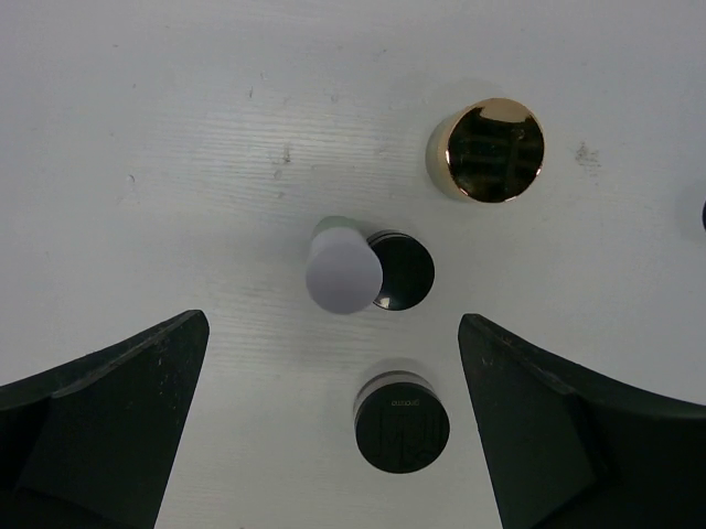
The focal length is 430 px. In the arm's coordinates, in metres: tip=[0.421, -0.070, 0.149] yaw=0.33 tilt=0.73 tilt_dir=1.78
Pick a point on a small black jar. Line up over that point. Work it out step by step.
Small black jar: pixel (405, 271)
Where the gripper would land: (330, 308)
Error right in the image: about 0.048 m
Error up in the image: about 0.001 m
Image right, in the arm's axes = (cos(yaw), sin(yaw)) = (cos(0.33), sin(0.33)) = (0.946, 0.324)
Image up, in the arm's axes = (-sin(yaw), cos(yaw)) = (-0.324, 0.946)
Move = error right * image right + error up * image up = 0.048 * (0.946, 0.324) + 0.001 * (-0.324, 0.946) = (0.045, 0.016) m
Goal = tip + move = (0.421, -0.070) + (0.045, 0.016) = (0.466, -0.054) m
Length of the move = sqrt(0.045^2 + 0.016^2) = 0.048 m
Lined up already (within 0.02 m)? 0.048 >= 0.02, so no
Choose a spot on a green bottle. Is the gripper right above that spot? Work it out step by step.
Green bottle: pixel (343, 277)
Where the gripper would land: (330, 308)
Error right in the image: about 0.005 m
Error up in the image: about 0.012 m
Image right, in the arm's axes = (cos(yaw), sin(yaw)) = (cos(0.33), sin(0.33)) = (0.946, 0.324)
Image up, in the arm's axes = (-sin(yaw), cos(yaw)) = (-0.324, 0.946)
Move = error right * image right + error up * image up = 0.005 * (0.946, 0.324) + 0.012 * (-0.324, 0.946) = (0.001, 0.013) m
Goal = tip + move = (0.421, -0.070) + (0.001, 0.013) = (0.422, -0.057) m
Length of the move = sqrt(0.001^2 + 0.013^2) = 0.013 m
Lined up (within 0.02 m)? 0.013 < 0.02, so yes
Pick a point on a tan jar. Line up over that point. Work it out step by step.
Tan jar: pixel (491, 150)
Where the gripper would land: (330, 308)
Error right in the image: about 0.089 m
Error up in the image: about 0.068 m
Image right, in the arm's axes = (cos(yaw), sin(yaw)) = (cos(0.33), sin(0.33)) = (0.946, 0.324)
Image up, in the arm's axes = (-sin(yaw), cos(yaw)) = (-0.324, 0.946)
Move = error right * image right + error up * image up = 0.089 * (0.946, 0.324) + 0.068 * (-0.324, 0.946) = (0.062, 0.093) m
Goal = tip + move = (0.421, -0.070) + (0.062, 0.093) = (0.483, 0.023) m
Length of the move = sqrt(0.062^2 + 0.093^2) = 0.112 m
Lined up already (within 0.02 m)? 0.112 >= 0.02, so no
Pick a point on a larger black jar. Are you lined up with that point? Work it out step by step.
Larger black jar: pixel (400, 425)
Where the gripper would land: (330, 308)
Error right in the image: about 0.050 m
Error up in the image: about -0.102 m
Image right, in the arm's axes = (cos(yaw), sin(yaw)) = (cos(0.33), sin(0.33)) = (0.946, 0.324)
Image up, in the arm's axes = (-sin(yaw), cos(yaw)) = (-0.324, 0.946)
Move = error right * image right + error up * image up = 0.050 * (0.946, 0.324) + (-0.102) * (-0.324, 0.946) = (0.080, -0.080) m
Goal = tip + move = (0.421, -0.070) + (0.080, -0.080) = (0.501, -0.150) m
Length of the move = sqrt(0.080^2 + (-0.080)^2) = 0.113 m
Lined up (within 0.02 m)? 0.113 >= 0.02, so no
